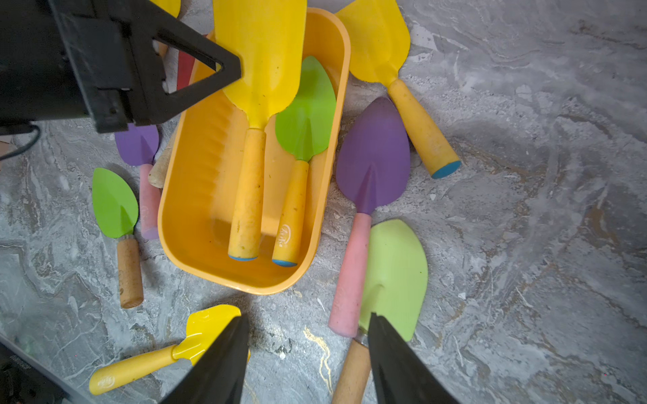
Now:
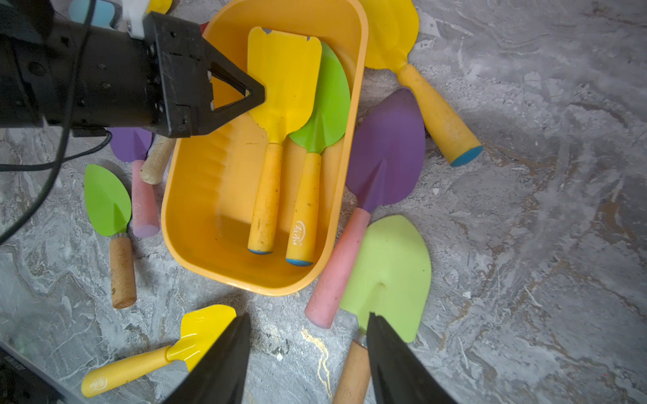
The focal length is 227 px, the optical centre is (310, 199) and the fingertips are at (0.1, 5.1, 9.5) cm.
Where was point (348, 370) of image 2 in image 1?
[347, 366]
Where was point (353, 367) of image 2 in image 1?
[353, 364]
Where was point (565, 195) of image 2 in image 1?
[554, 202]
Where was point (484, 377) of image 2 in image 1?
[478, 374]
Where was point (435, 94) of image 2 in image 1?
[421, 109]
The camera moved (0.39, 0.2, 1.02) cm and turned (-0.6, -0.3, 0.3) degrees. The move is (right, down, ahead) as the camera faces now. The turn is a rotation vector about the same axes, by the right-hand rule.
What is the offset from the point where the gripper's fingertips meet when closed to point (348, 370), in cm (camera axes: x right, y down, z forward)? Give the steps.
Same point in image 1: (347, 366)
Lens distortion: small
Without the rotation = (347, 366) rotated by (0.6, 0.3, -0.3) degrees = (349, 362)
Parallax in y = 362 - 370 = -8 px, too small to triangulate
Estimated depth ≈ 19.5 cm
Right of the camera ≈ 3.3 cm
Down from the camera ≈ 13.8 cm
Offset = (right, down, depth) - fingertips = (3.3, 13.8, 19.5) - (0.1, 5.1, 9.5) = (3.2, 8.7, 10.0) cm
Between the fingers? no
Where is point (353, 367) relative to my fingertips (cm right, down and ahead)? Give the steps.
Same point in image 1: (353, 364)
Lens distortion: small
Without the rotation = (353, 364) rotated by (0.6, 0.3, -0.3) degrees = (355, 360)
Parallax in y = 360 - 367 = -7 px, too small to triangulate
Estimated depth ≈ 19.3 cm
Right of the camera ≈ 3.7 cm
Down from the camera ≈ 13.4 cm
Offset = (right, down, depth) - fingertips = (3.7, 13.4, 19.3) - (0.1, 5.1, 9.5) = (3.6, 8.3, 9.8) cm
Between the fingers? no
